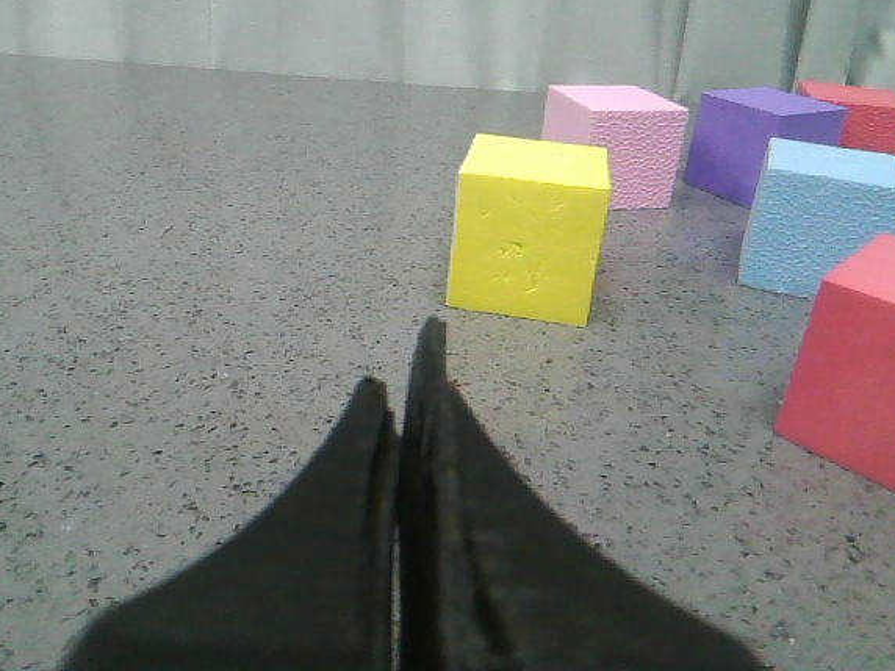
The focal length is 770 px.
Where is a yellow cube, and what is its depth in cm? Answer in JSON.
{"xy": [532, 194], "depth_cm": 30.6}
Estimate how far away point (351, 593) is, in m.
0.06
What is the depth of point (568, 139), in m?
0.46
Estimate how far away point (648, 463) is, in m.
0.25
